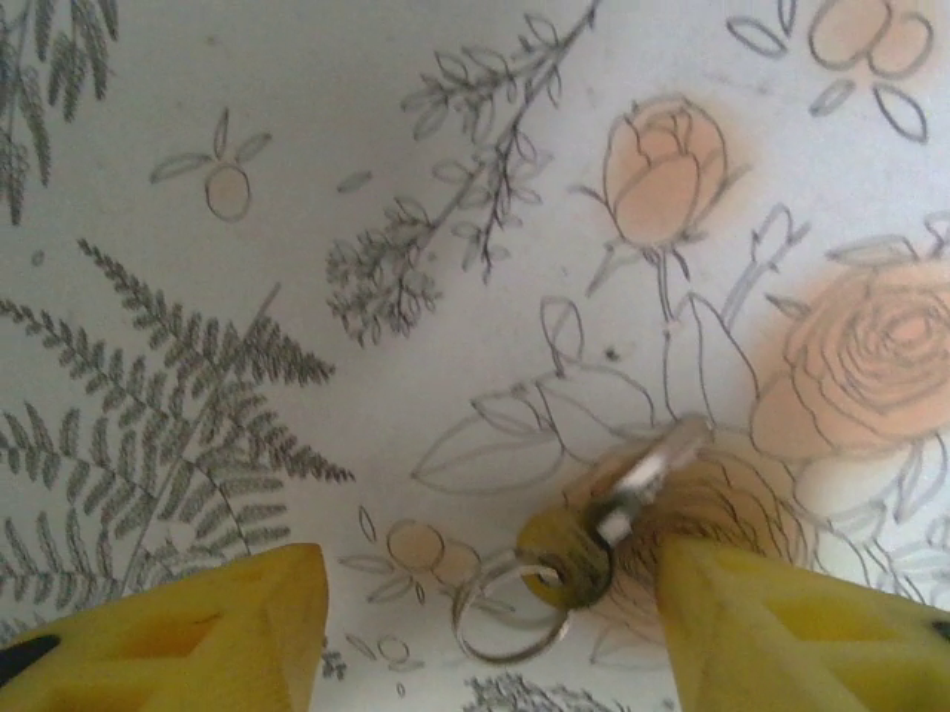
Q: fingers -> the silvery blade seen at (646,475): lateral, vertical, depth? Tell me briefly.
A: Looks like 2.4 cm to the right, 1.6 cm up and 0.3 cm forward.
